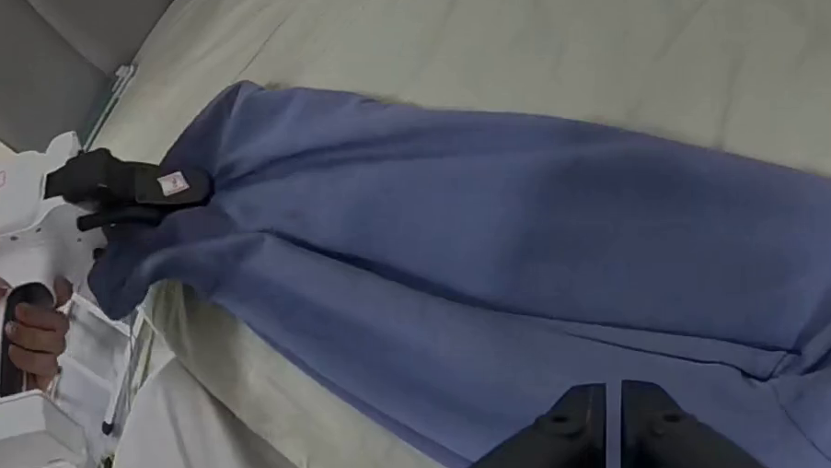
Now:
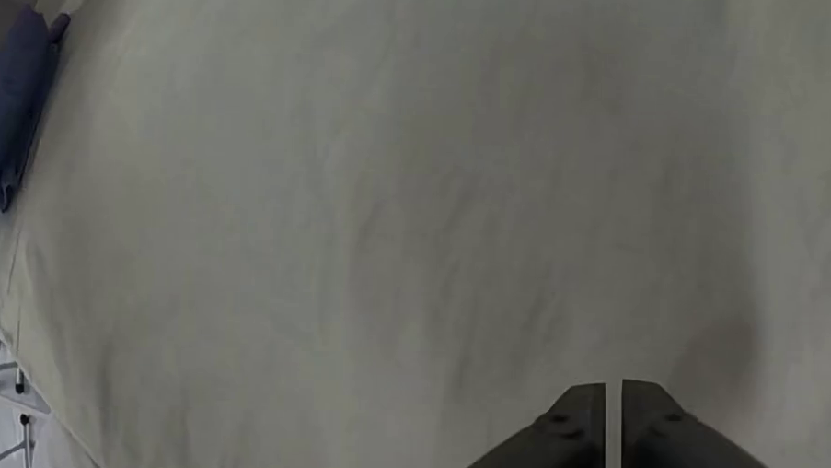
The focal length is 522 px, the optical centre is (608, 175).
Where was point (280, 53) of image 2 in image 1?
[507, 92]
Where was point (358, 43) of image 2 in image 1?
[585, 99]
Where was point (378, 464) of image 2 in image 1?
hidden
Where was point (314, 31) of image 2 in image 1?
[542, 81]
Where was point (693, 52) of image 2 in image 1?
out of view
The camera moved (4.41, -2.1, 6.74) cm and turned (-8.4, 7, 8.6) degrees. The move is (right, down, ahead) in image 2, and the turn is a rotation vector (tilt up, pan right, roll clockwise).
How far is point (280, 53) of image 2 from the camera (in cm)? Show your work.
Same point in image 1: (507, 92)
Lens distortion: too large to triangulate
Estimated depth ≈ 19.1 cm
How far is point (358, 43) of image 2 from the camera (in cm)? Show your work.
Same point in image 1: (585, 99)
Lens distortion: too large to triangulate
Estimated depth ≈ 18.0 cm
